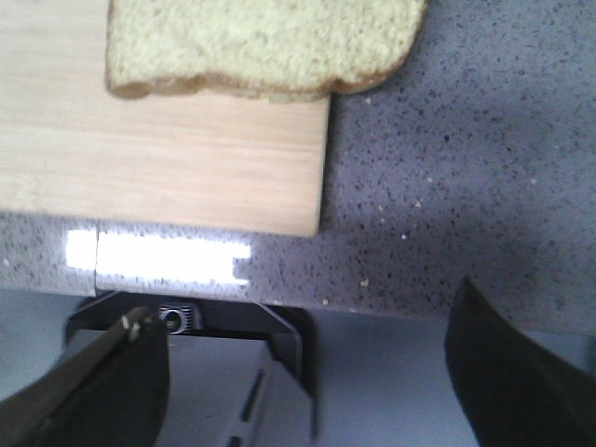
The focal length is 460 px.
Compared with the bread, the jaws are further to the right in the image.
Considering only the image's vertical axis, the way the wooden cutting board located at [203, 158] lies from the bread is down.
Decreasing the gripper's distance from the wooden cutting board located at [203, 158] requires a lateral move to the left.
